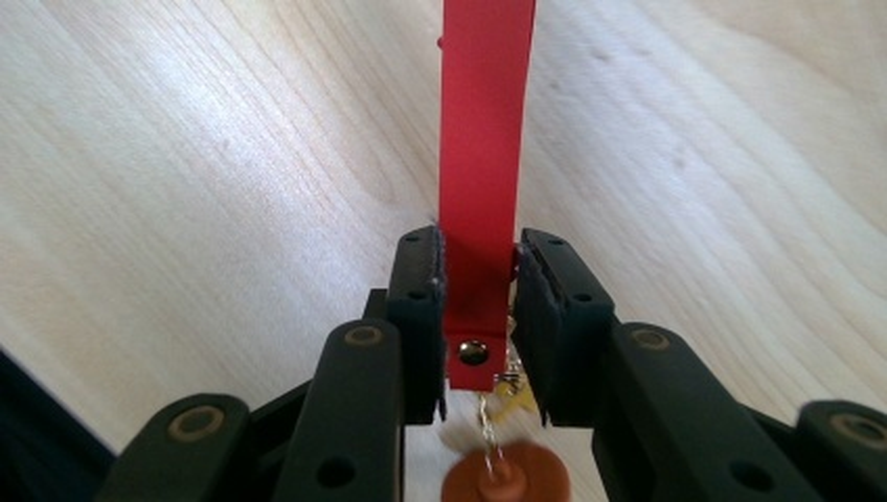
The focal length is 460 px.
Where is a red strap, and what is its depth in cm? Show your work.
Position in the image: (484, 126)
Endpoints: (440, 190), (515, 197)
Size in pixels = √((515 - 440)² + (197 - 190)²) = 75 px
Physical size ≈ 1.4 cm
Distance from the camera = focal length · physical size / size in pixels = 460 · 1.4 / 75 = 8.6 cm
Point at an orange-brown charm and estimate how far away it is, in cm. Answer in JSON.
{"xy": [503, 477], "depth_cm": 15.9}
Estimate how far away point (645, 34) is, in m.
0.14
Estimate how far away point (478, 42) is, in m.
0.08
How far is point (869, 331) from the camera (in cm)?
15.9
